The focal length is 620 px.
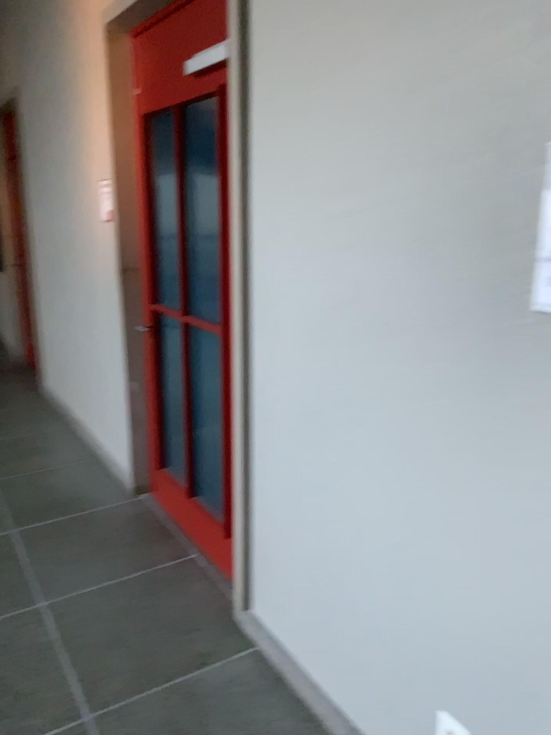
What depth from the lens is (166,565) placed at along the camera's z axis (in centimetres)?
278

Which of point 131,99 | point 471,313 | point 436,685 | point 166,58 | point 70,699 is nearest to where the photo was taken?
point 471,313

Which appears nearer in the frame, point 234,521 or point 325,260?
point 325,260

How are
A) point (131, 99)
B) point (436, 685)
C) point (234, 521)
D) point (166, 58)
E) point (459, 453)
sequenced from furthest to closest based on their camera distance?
1. point (131, 99)
2. point (166, 58)
3. point (234, 521)
4. point (436, 685)
5. point (459, 453)

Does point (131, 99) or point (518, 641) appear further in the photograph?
point (131, 99)

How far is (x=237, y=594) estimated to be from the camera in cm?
246

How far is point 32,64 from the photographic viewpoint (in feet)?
14.3

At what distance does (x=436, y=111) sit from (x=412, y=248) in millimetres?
301

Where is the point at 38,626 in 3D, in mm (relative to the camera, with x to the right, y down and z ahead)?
(-913, 996, 2389)

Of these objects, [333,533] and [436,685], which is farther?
[333,533]

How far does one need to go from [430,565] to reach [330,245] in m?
0.88

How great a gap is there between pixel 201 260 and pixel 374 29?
1492mm

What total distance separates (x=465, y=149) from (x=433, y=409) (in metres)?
0.58

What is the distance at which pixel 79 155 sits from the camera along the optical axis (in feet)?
13.1

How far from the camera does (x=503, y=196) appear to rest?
1206 mm

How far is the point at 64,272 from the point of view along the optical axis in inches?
182

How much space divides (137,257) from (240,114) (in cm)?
149

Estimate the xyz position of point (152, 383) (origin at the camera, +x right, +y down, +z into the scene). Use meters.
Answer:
(-0.66, 0.09, 3.32)

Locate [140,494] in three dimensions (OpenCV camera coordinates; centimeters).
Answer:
(-76, 71, 348)

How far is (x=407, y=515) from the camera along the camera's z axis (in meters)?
1.59

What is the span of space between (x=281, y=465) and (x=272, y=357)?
38 cm

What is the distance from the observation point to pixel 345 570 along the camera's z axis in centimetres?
188

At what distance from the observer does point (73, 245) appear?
433 cm
